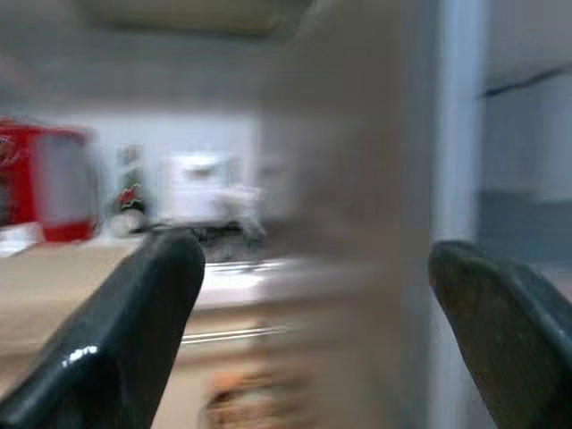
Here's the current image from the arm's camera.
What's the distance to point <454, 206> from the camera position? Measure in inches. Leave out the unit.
7.3
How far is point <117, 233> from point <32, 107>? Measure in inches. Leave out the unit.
15.9
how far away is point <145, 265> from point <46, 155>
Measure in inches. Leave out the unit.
36.6
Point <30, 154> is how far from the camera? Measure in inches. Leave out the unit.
32.1
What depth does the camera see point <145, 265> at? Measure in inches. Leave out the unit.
2.8
